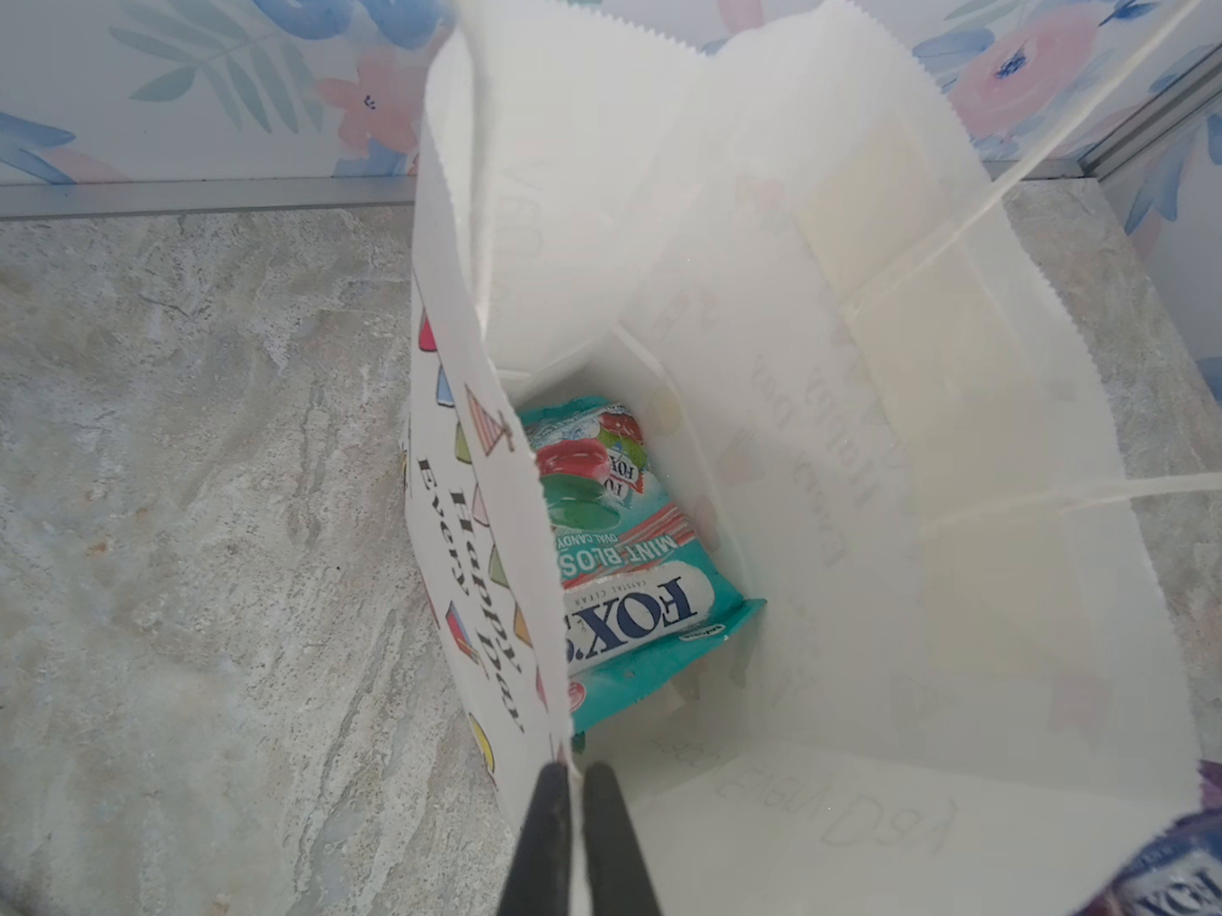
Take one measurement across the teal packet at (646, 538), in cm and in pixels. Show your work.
Actual size ≈ 14.0 cm
Edges: (624, 407), (670, 677)
Size in pixels = √((670 - 624)² + (677 - 407)²) = 274 px
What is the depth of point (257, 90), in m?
0.357
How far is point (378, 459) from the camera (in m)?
0.358
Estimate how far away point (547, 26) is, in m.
0.118
